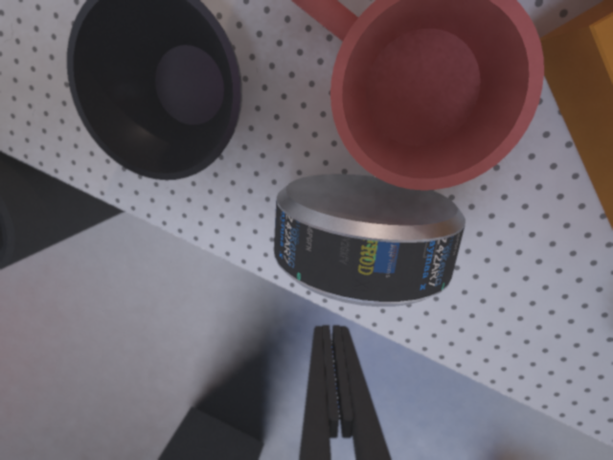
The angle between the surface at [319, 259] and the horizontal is 20 deg.
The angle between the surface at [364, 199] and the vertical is 0 deg.
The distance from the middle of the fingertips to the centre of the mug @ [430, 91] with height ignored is 7.4 cm.
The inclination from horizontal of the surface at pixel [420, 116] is 0 deg.
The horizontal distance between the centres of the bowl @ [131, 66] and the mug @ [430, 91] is 12.4 cm.
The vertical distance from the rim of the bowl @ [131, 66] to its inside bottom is 3.6 cm.
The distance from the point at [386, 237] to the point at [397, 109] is 8.7 cm.
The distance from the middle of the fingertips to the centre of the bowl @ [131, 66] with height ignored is 12.0 cm.
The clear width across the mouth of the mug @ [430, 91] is 6.4 cm.
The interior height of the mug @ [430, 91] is 5.4 cm.
